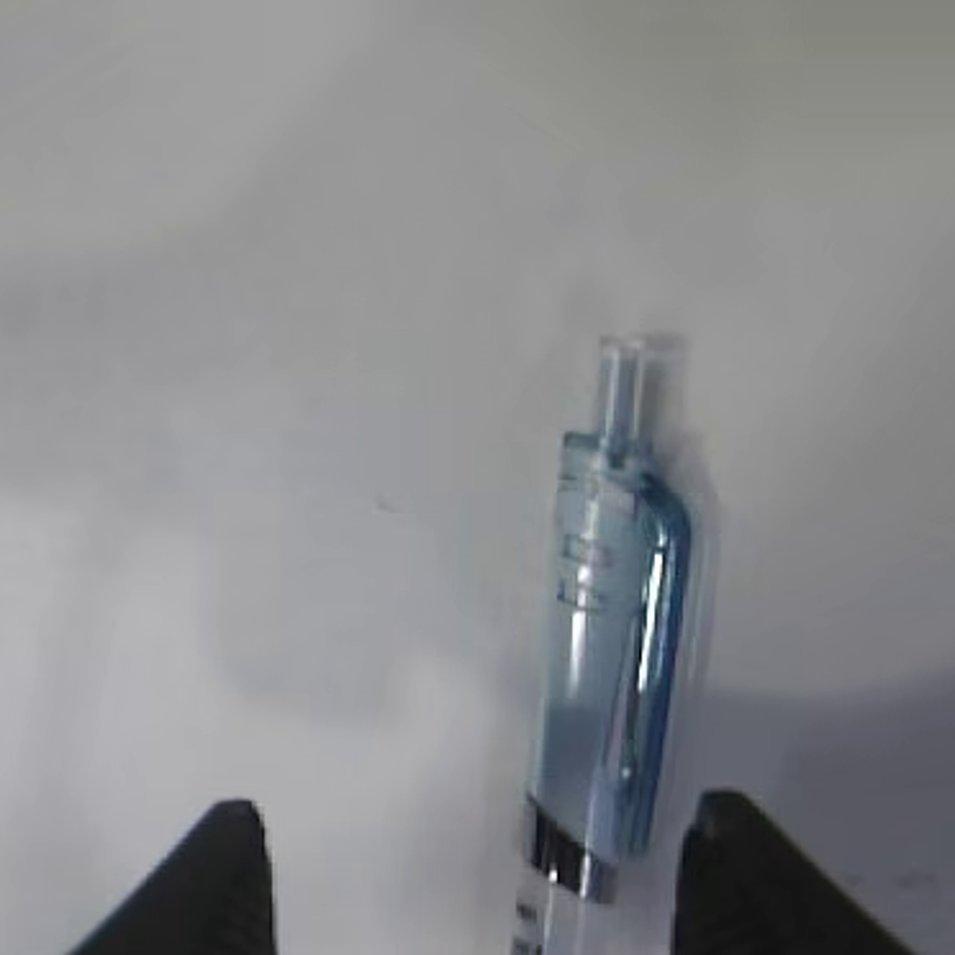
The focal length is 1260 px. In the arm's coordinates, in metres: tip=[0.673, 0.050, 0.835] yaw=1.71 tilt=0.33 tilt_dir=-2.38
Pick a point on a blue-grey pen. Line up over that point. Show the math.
Blue-grey pen: at (619, 545)
Going straight down, the gripper lands at: (514, 732)
Offset right in the picture ≈ 0.013 m
Offset up in the picture ≈ 0.024 m
Picture right, in the arm's axes = (cos(yaw), sin(yaw)) = (cos(1.71), sin(1.71)) = (-0.139, 0.990)
Picture up, in the arm's axes = (-sin(yaw), cos(yaw)) = (-0.990, -0.139)
Move = offset right * picture right + offset up * picture up = 0.013 * (-0.139, 0.990) + 0.024 * (-0.990, -0.139) = (-0.026, 0.010) m
New position = tip + move = (0.673, 0.050) + (-0.026, 0.010) = (0.647, 0.060) m
Length of the move = sqrt((-0.026)^2 + 0.010^2) = 0.028 m
Lined up before the move (within 0.02 m)? 0.028 >= 0.02, so no
